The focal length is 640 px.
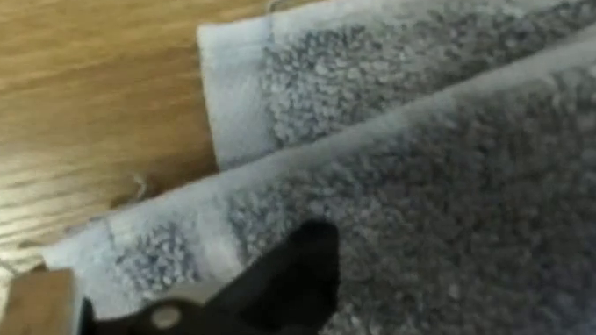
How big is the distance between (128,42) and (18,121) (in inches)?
1.45

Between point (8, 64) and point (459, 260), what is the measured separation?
12.1 cm

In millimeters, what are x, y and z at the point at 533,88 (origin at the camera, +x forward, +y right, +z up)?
(139, 53, 18)

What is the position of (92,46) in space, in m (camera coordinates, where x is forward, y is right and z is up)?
(0.161, -0.049, 0.029)

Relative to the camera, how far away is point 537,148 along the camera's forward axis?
5.59 inches

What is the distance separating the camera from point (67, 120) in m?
0.170

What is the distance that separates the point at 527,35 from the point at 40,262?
139 millimetres

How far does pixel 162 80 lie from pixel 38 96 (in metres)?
0.033

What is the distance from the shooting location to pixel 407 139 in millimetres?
149

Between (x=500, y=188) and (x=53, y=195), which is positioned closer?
(x=500, y=188)

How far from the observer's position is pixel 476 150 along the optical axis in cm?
14.6

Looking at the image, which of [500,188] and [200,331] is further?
[500,188]

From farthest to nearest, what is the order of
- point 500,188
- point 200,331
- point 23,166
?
point 23,166, point 500,188, point 200,331

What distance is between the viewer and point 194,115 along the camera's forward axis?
0.532 feet

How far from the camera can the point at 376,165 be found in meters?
0.152

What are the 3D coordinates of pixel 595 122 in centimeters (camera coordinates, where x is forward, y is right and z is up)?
(13.7, 6.6, 1.0)

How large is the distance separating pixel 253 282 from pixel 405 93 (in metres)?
0.060

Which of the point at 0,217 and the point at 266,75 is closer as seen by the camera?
the point at 266,75

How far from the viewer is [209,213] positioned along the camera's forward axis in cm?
16.3

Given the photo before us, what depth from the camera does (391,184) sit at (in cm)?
15.3

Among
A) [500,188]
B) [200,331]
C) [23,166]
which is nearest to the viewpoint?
[200,331]

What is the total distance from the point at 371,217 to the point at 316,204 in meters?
0.014

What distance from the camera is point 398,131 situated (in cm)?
14.9
